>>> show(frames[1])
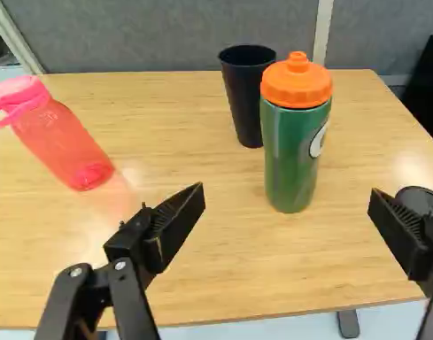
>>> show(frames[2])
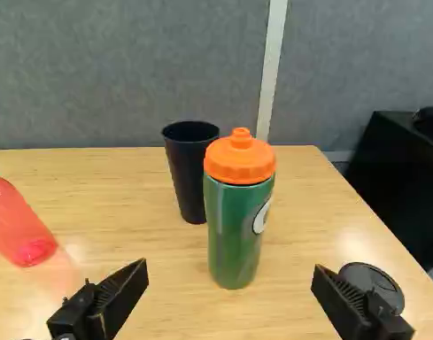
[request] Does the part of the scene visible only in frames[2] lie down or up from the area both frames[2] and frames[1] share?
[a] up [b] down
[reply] a
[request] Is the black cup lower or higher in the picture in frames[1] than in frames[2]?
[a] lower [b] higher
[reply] b
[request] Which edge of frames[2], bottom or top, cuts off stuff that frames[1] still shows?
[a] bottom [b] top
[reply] a
